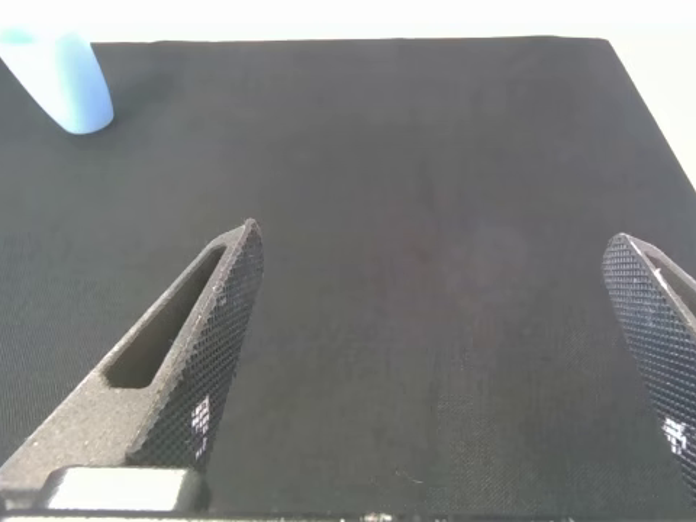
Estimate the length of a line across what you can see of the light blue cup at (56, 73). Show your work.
Physical size ~ 7.5 cm
Edge pixels: (31, 94), (90, 47)
Apparent size = sqrt((90 - 31)**2 + (94 - 47)**2) = 75 px
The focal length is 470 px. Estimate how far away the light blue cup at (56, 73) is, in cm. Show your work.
Distance = focal length * physical size / apparent size = 470 * 7.5 / 75 = 47.0 cm
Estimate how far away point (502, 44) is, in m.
0.609
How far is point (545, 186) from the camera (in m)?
0.431
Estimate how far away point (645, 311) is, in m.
0.109
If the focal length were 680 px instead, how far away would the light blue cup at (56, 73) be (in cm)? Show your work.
Distance = focal length * physical size / apparent size = 680 * 7.5 / 75 = 68.0 cm
